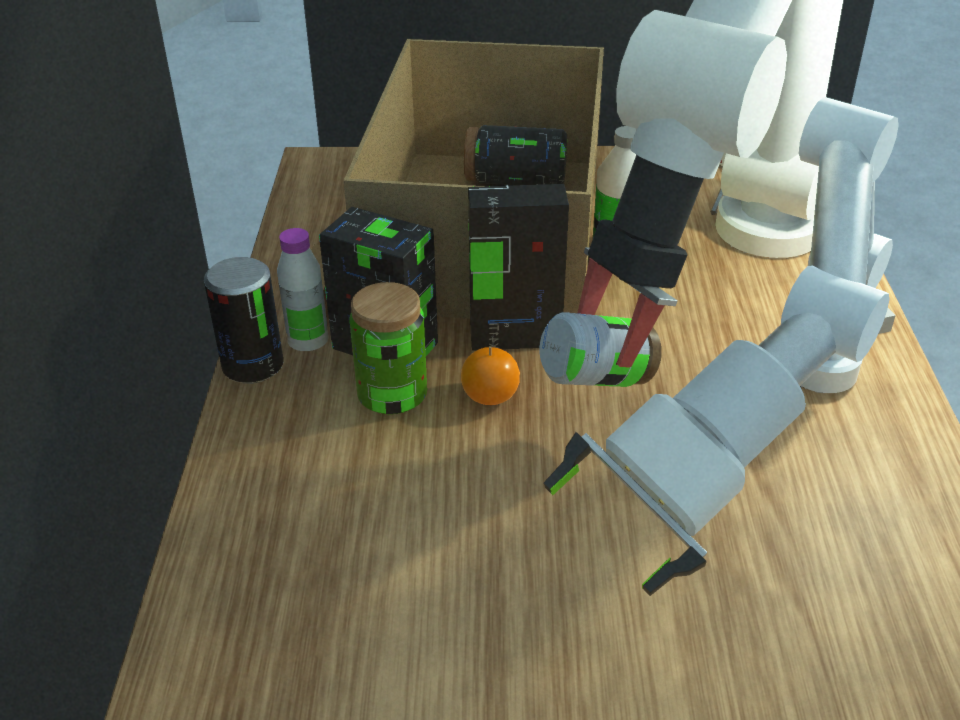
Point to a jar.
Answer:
(595, 351)

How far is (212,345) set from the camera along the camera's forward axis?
1.724m

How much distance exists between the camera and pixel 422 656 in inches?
34.26

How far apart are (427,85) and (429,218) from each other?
381 millimetres

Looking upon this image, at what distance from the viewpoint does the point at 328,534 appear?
973 mm

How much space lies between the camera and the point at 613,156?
4.025ft

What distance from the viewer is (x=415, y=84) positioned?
1.461 metres

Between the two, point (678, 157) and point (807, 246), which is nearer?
point (678, 157)

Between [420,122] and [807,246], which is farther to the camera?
[420,122]

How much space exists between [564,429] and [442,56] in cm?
60.4

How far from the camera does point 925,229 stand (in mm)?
2910

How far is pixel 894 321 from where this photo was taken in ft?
3.992

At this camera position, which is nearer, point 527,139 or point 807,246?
point 807,246

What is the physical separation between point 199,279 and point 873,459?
1035mm

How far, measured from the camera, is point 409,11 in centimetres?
177.5

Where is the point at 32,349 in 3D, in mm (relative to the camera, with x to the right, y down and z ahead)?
(-436, -10, 1048)

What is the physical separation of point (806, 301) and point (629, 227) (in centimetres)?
18.4

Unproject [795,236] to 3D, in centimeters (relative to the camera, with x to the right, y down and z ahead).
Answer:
(38.0, -14.9, 129.7)
